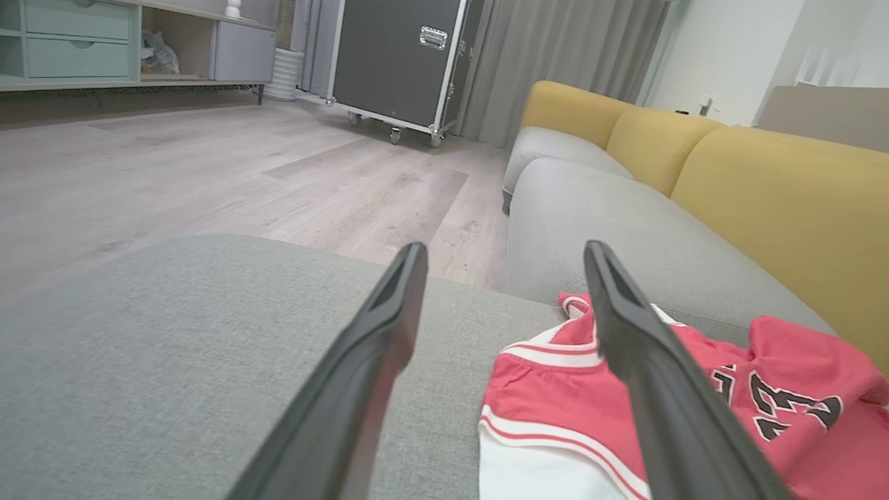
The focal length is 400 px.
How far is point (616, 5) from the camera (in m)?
3.287
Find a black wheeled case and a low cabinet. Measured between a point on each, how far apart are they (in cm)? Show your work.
Black wheeled case: at (404, 25), depth ≈ 233.9 cm
Low cabinet: at (101, 41), depth ≈ 144.8 cm
Gap in the image plane ≈ 106.6 cm
Depth gap = 233.9 - 144.8 = 89.1 cm
Total distance = sqrt(gap in the image plane^2 + depth gap^2) = sqrt(106.6^2 + 89.1^2) = 138.9 cm
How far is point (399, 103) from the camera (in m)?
2.482
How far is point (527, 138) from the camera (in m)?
2.082
